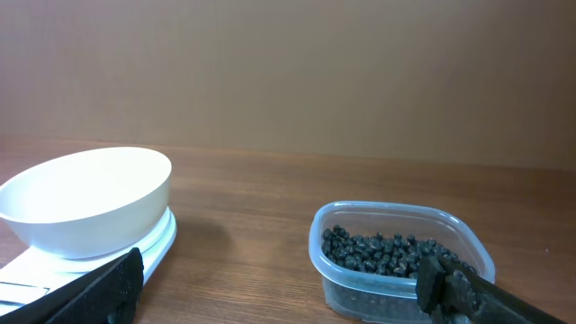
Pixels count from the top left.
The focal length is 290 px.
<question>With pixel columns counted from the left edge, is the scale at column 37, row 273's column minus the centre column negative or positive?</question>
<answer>negative</answer>
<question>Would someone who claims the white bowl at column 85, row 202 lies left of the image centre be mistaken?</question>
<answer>no</answer>
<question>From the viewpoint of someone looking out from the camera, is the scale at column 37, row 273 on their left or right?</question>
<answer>left</answer>
